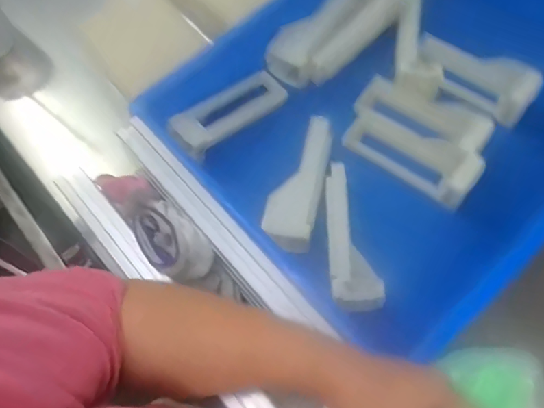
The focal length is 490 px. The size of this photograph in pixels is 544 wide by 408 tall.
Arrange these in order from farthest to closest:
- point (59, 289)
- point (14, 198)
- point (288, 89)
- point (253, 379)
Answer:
point (14, 198), point (288, 89), point (253, 379), point (59, 289)

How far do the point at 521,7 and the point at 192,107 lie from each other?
1.592 feet

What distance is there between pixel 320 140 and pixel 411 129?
0.12m

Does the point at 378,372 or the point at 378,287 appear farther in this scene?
the point at 378,287

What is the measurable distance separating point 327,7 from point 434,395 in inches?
19.60

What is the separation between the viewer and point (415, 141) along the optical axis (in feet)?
1.99

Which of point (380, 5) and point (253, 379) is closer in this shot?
point (253, 379)

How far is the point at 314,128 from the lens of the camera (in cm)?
57.0

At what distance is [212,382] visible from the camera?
356 mm

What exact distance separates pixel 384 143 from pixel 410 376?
348 mm

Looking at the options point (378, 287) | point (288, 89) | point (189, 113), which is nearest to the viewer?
point (378, 287)

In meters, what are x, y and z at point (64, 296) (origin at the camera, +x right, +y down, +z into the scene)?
(-0.130, 0.058, 0.306)

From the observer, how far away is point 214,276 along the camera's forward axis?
1.562 ft

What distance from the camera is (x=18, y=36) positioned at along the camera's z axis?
75.7 cm

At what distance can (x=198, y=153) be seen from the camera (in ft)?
1.85

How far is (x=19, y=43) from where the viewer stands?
76.5cm

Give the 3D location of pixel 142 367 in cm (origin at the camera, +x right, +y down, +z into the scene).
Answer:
(-8.9, 11.2, 33.6)

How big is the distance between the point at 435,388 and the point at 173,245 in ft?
0.80

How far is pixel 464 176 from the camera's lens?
54.9cm

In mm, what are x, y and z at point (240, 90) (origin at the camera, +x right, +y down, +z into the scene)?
(-40, -143, 611)

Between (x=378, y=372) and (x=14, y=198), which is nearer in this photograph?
(x=378, y=372)

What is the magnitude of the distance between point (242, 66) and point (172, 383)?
1.299 feet

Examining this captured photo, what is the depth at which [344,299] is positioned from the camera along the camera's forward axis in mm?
487
